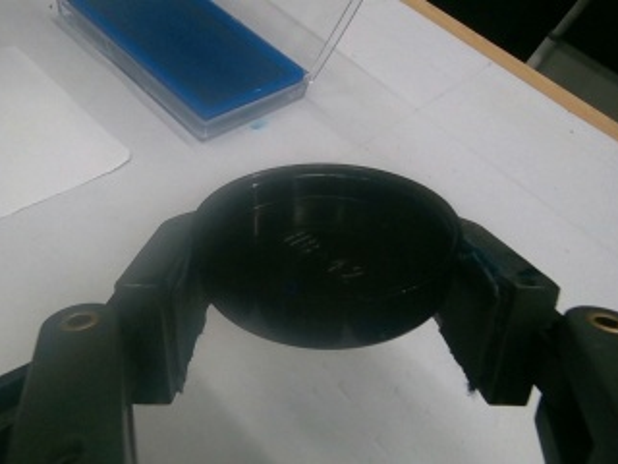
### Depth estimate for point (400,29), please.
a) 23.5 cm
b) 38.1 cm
b) 38.1 cm

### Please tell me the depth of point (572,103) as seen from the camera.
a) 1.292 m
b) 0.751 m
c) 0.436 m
c) 0.436 m

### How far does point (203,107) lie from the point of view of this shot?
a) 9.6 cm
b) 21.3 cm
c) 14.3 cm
b) 21.3 cm

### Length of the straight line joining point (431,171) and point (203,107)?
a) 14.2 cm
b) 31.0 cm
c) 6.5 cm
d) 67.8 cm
a) 14.2 cm

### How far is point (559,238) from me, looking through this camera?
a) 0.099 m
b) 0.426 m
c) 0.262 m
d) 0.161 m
c) 0.262 m

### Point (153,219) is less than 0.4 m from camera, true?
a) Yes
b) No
a) Yes

